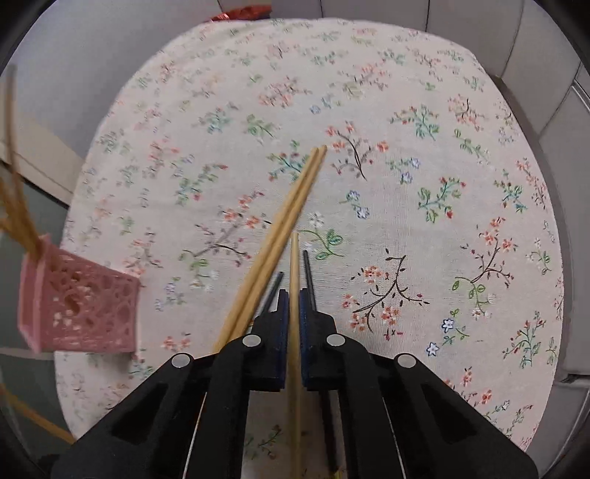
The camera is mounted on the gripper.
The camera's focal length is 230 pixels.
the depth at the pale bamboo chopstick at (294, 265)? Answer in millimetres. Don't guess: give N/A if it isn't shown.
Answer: 142 mm
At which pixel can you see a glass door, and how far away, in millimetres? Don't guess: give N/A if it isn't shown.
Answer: N/A
